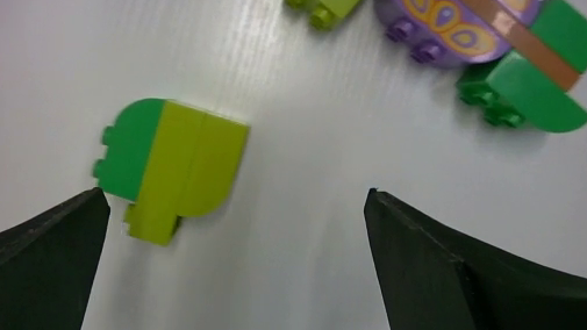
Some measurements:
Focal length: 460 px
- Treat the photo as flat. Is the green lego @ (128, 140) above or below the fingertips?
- In the photo, the green lego @ (128, 140) is above the fingertips.
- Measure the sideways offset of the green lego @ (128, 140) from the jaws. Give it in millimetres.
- About 49 mm left.
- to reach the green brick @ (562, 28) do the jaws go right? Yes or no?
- Yes.
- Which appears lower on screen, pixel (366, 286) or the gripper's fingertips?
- Pixel (366, 286) is lower in the 2D image.
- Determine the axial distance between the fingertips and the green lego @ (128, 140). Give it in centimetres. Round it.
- About 5 cm along the axis.
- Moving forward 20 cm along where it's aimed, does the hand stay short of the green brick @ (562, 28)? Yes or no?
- No.
